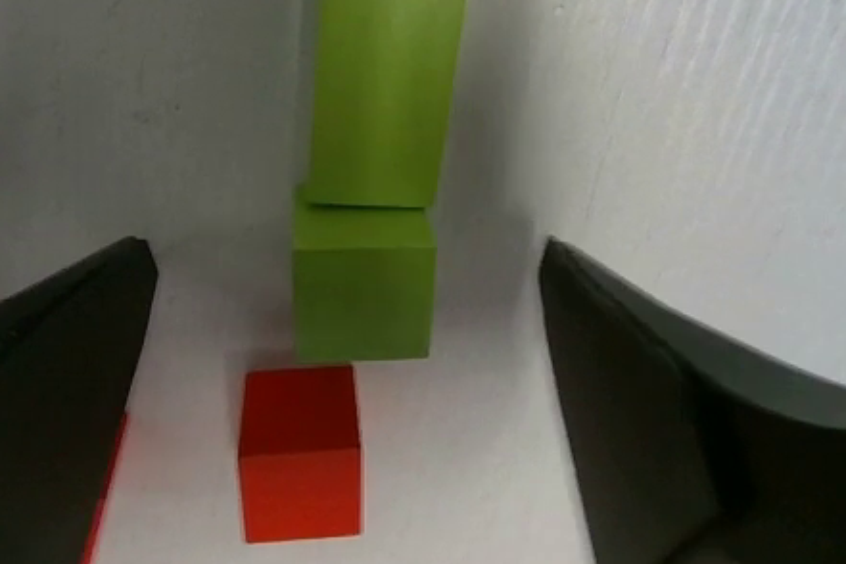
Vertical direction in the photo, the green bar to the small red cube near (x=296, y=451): down.
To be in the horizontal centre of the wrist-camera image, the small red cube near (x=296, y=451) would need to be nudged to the right.
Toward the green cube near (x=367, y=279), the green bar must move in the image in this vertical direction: down.
